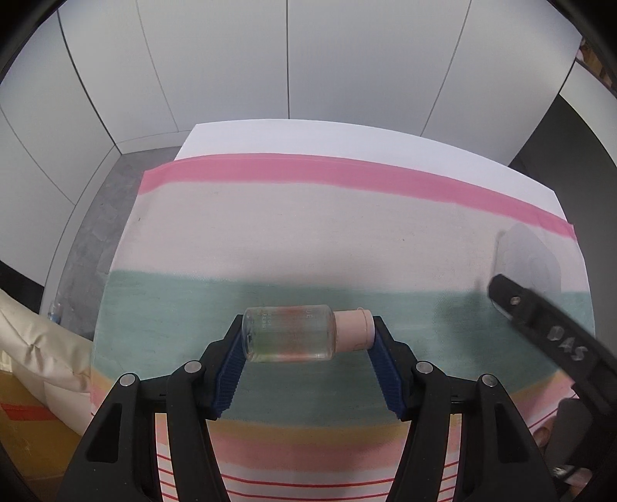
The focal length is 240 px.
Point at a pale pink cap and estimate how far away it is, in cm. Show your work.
Position in the image: (354, 328)
Edge pixels: (336, 330), (374, 328)
Apparent size = sqrt((374 - 336)^2 + (330 - 328)^2) = 38 px
Actual size ≈ 1.7 cm
Depth = focal length * actual size / apparent size = 240 * 1.7 / 38 = 10.7 cm
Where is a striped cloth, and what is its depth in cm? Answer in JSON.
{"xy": [308, 231], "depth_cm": 15.9}
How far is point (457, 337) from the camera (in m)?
0.132
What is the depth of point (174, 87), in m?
0.564
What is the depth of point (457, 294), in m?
0.144
